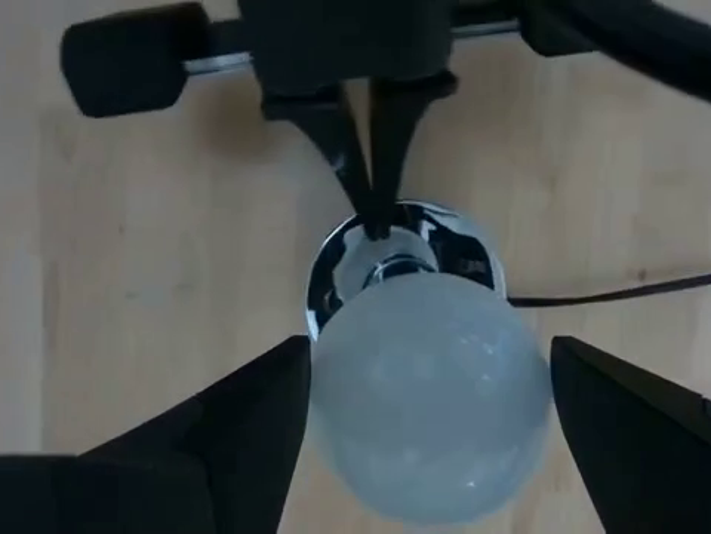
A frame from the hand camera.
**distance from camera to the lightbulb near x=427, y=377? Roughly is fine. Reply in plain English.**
I'd say 4in.

